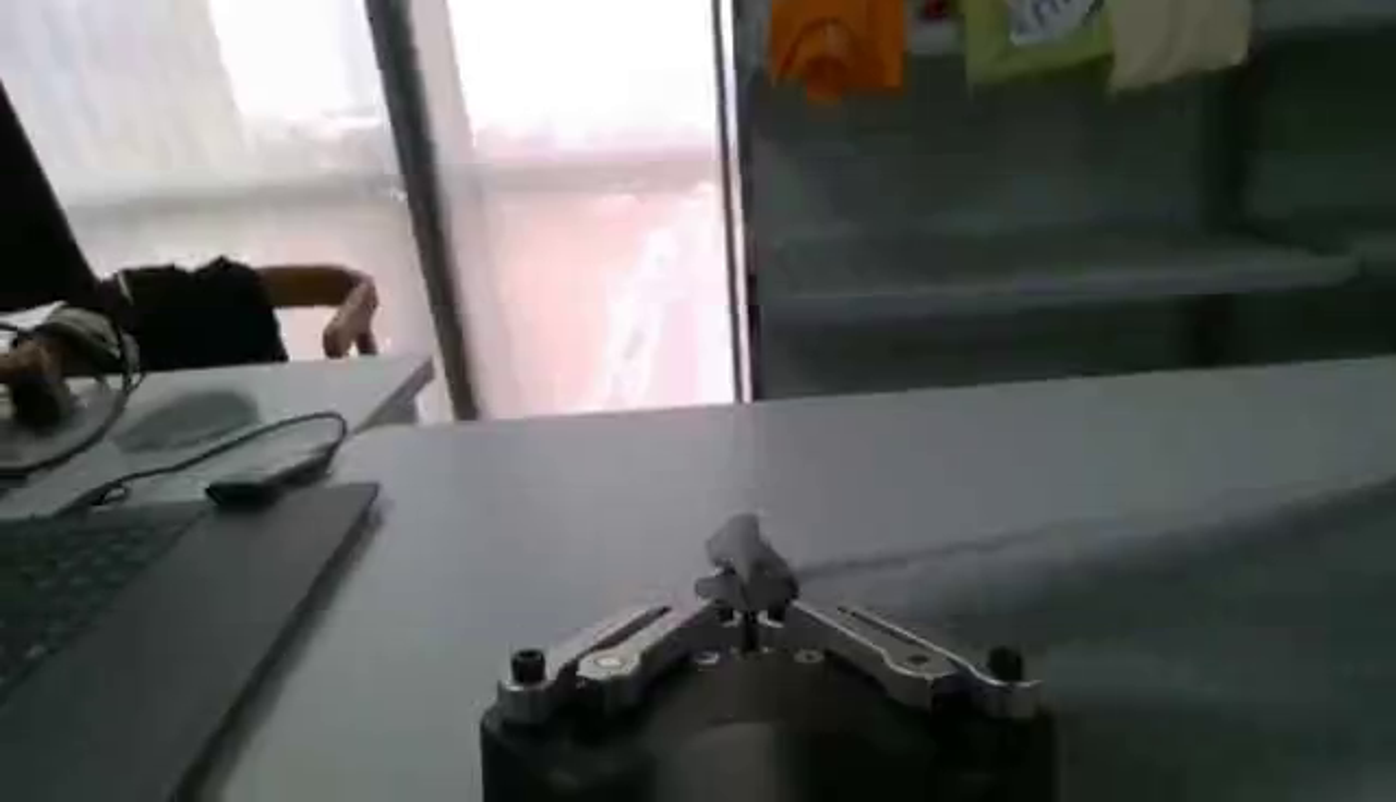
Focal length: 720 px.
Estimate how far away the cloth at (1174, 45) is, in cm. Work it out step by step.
Actual span ~ 18.4 cm
Edge pixels: (1115, 45), (1248, 45)
Span in the image = 1248 - 1115 = 133 px
Distance from the camera = focal length * actual span / span in the image = 720 * 18.4 / 133 = 99.6 cm
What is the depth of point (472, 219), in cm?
164.1
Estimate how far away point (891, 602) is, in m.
0.34
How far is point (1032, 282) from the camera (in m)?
1.08
